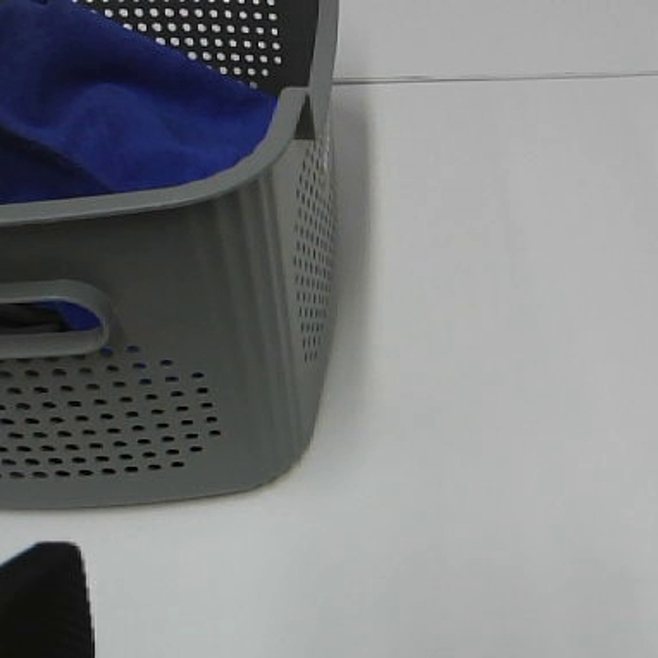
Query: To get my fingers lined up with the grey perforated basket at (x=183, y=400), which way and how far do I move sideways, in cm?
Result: 9.5cm to the left to line up with the grey perforated basket at (x=183, y=400).
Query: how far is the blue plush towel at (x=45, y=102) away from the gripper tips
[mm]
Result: Distance is 449mm.
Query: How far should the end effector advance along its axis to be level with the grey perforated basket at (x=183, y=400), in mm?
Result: The grey perforated basket at (x=183, y=400): 222mm.
